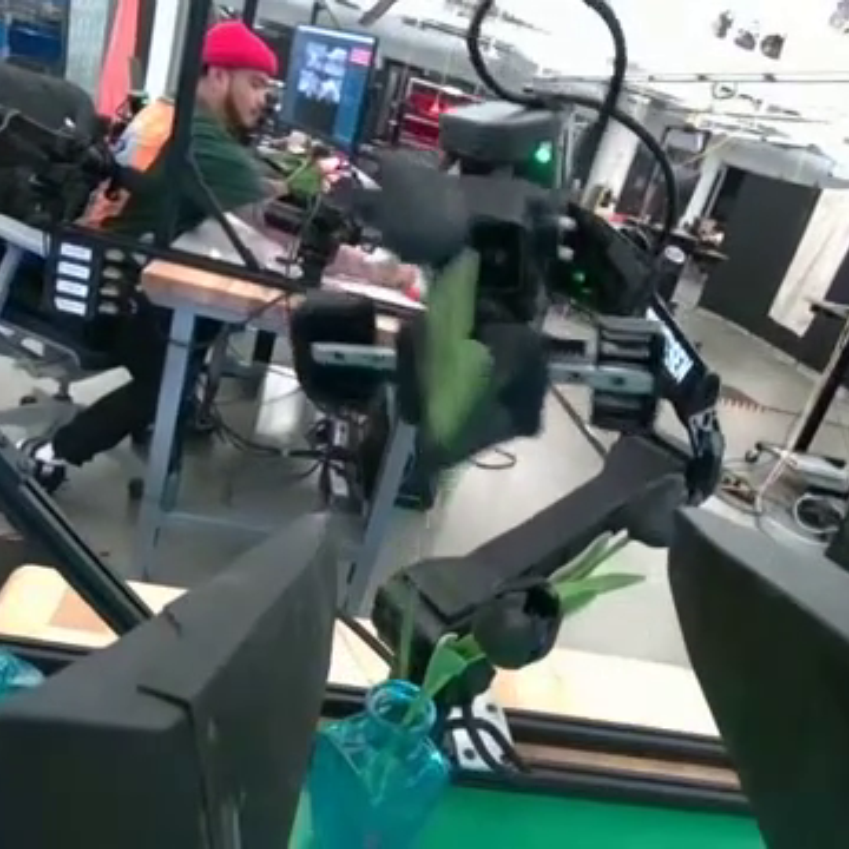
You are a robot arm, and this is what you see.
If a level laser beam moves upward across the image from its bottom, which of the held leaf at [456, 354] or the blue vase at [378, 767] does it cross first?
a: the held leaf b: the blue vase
b

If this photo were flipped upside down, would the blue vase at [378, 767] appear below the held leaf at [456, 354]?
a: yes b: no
b

